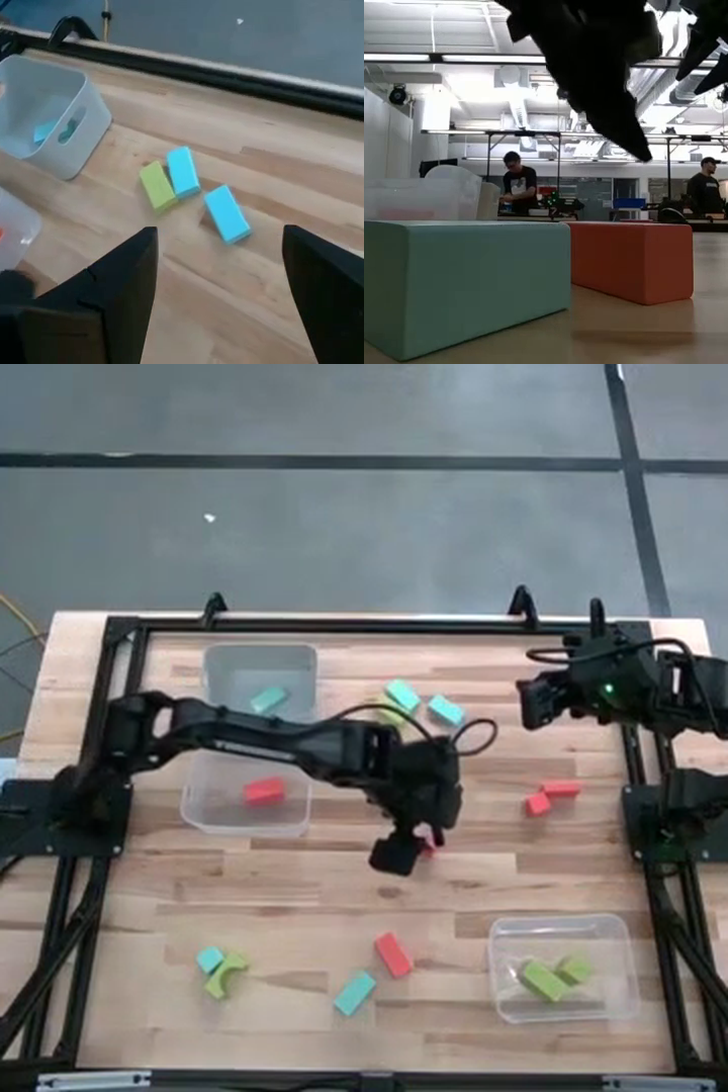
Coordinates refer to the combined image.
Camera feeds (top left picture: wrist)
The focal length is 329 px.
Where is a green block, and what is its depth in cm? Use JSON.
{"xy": [156, 186], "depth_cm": 40.0}
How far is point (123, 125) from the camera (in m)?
0.48
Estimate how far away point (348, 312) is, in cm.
7.0
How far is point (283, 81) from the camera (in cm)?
41.2
